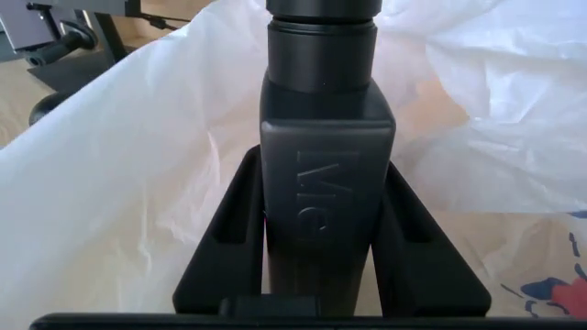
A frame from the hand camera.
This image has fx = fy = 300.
Q: Quick one: depth of the spot at pixel <330, 182> (cm)? Use a full sentence.
A: The range from the camera to the spot at pixel <330, 182> is 8.0 cm.
Q: Tell me how far into the scene the spot at pixel <388, 191> sits, measured from the camera. Answer in cm. Use a full sentence.
A: From the look of it, the spot at pixel <388, 191> is 9.7 cm from the camera.
Q: whether the spot at pixel <501, 290> is farther from the viewer than the spot at pixel <17, 25>
Return a boolean.
A: False
